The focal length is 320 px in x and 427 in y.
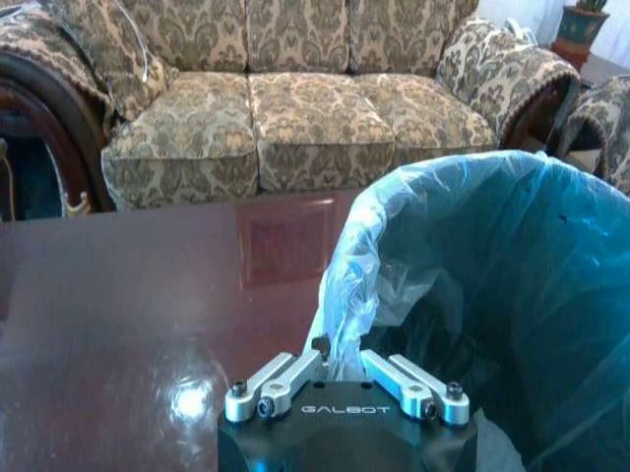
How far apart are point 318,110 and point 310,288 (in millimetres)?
794

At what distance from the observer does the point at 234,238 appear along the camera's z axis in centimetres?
74.5

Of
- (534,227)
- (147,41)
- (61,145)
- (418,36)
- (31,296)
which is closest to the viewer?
(534,227)

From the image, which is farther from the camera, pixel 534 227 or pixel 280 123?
pixel 280 123

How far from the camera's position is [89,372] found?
0.508m

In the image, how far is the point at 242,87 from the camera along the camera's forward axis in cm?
144.3

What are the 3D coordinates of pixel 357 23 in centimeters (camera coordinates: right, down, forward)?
(19.9, -81.7, 162.1)

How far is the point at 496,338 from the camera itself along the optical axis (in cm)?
32.1

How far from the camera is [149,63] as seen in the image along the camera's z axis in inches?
49.84

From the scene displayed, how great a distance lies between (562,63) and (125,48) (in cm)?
175.0

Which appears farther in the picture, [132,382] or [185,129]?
[185,129]

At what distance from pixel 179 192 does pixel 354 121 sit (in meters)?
0.696

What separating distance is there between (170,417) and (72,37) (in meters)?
1.097

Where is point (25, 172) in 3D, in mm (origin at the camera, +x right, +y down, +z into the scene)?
(-1084, -179, 1175)

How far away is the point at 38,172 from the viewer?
3.874 ft

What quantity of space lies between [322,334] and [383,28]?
170.5cm

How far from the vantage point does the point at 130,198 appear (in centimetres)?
112.4

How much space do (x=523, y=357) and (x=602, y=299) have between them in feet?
0.264

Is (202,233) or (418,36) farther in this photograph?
(418,36)

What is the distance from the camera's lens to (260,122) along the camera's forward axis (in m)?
1.232

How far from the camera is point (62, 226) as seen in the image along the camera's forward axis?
72.2 centimetres

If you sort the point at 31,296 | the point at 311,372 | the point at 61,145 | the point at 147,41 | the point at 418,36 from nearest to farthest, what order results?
the point at 311,372
the point at 31,296
the point at 61,145
the point at 147,41
the point at 418,36

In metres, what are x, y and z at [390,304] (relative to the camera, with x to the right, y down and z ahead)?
(0.059, 0.041, 0.265)
